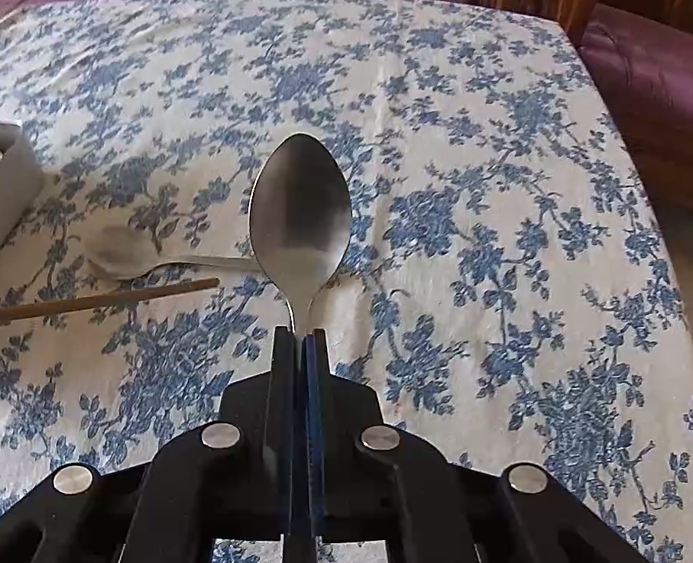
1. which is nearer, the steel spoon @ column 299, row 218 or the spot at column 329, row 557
the steel spoon @ column 299, row 218
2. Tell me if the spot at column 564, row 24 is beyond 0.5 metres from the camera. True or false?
true
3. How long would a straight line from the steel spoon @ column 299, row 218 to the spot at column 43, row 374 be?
20.7 centimetres
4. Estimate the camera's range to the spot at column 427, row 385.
24.8 centimetres
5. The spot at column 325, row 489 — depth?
7.6 centimetres
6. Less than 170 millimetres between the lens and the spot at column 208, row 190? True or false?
false
